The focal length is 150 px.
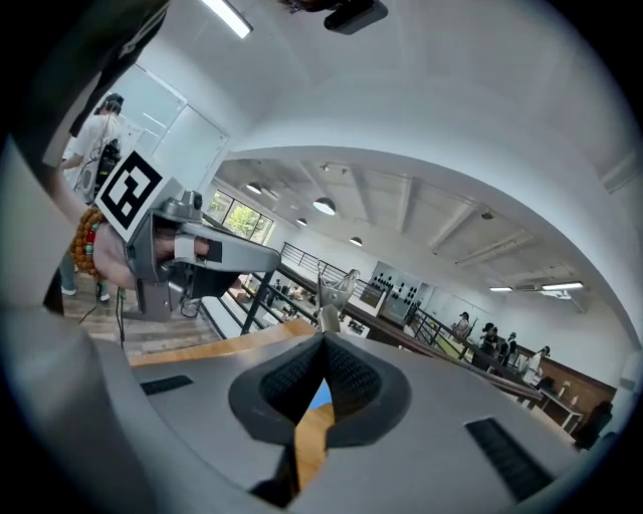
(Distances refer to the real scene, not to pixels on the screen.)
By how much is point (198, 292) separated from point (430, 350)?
1.119 meters

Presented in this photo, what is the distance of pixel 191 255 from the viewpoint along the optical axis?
11.6 cm

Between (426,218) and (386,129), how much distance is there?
4097mm

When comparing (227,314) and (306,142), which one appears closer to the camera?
(306,142)

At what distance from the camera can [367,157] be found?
1.168m

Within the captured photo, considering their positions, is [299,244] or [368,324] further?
[299,244]

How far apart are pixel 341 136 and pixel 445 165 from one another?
966mm

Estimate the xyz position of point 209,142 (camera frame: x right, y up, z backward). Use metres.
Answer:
(-1.877, 1.933, -1.793)

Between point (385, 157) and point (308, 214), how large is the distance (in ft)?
20.554

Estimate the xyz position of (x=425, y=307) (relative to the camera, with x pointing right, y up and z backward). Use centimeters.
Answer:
(431.7, -205.7, -561.9)

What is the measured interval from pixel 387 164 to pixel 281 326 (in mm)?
1453

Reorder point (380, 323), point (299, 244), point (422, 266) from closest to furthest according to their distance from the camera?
point (380, 323) < point (422, 266) < point (299, 244)

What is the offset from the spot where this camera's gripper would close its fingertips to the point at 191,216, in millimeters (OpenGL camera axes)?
(-138, 100, -28)

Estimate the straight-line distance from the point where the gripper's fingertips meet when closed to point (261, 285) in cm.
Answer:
134.8

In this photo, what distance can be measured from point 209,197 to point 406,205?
6.892 metres

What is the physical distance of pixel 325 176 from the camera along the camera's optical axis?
14.818 ft

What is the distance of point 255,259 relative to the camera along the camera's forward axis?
146 millimetres

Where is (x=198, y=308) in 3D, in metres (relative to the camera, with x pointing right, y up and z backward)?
(-1.397, -0.554, -1.383)

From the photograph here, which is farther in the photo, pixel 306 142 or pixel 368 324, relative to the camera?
pixel 306 142

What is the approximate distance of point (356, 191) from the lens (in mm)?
4518

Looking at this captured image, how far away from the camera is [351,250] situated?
685.7 cm

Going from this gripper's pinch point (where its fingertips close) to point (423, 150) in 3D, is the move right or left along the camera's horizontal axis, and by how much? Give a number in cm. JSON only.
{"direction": "right", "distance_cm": 78.3}

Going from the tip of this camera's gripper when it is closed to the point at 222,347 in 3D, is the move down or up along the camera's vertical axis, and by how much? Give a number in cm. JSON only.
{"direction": "down", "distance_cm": 25.6}

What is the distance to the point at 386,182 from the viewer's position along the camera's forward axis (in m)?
3.632

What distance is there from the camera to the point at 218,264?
12.6cm

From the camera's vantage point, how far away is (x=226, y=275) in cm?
16.4

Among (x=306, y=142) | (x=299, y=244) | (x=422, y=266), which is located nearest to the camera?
(x=306, y=142)
